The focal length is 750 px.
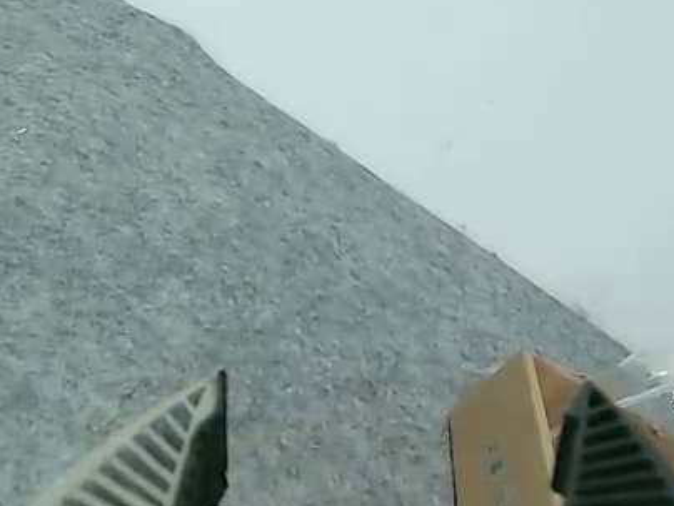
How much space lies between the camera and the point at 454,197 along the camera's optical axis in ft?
1.627

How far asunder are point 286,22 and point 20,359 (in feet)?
0.936

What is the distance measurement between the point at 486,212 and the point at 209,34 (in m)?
0.207

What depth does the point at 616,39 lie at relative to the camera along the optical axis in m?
0.413

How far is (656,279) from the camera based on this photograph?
0.503 metres

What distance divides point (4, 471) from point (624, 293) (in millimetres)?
428

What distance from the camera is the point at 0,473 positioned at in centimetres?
19.9

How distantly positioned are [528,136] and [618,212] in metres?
0.077

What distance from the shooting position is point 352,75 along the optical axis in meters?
0.461

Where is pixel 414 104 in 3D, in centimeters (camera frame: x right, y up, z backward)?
(4.7, 9.0, -46.2)

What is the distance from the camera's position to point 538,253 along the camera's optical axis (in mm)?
512

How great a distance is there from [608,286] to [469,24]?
207 millimetres

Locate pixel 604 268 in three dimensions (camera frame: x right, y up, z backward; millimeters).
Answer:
(178, -10, -507)

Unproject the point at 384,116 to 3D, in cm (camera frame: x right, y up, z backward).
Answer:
(2.9, 8.5, -47.2)

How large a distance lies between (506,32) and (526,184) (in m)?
0.098

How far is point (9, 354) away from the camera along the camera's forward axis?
8.91 inches

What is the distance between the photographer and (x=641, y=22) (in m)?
0.405

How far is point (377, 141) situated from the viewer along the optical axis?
0.484 meters
